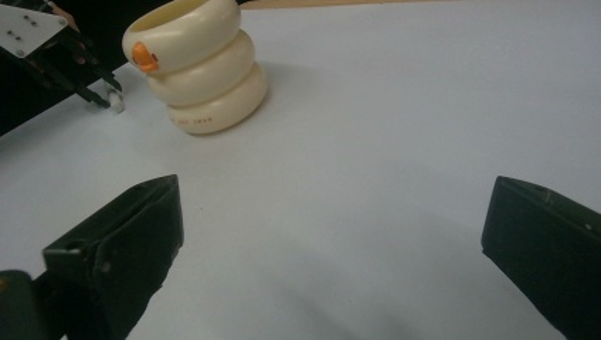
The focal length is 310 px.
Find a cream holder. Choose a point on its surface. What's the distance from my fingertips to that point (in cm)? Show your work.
Where the fingertips would meet: at (324, 187), depth ≈ 11.2 cm
Cream holder: at (189, 46), depth ≈ 22.9 cm
Forward = object depth − fingertip depth = 22.9 − 11.2 = 11.7 cm
Right of the fingertips ≈ -9.1 cm
Down from the fingertips ≈ -9.9 cm
Straight-line distance = √(forward² + right² + down²) = √(11.7² + (-9.1)² + (-9.9)²) = 17.8 cm
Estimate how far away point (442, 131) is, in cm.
20.6
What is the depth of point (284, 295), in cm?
15.8
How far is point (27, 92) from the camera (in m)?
0.49
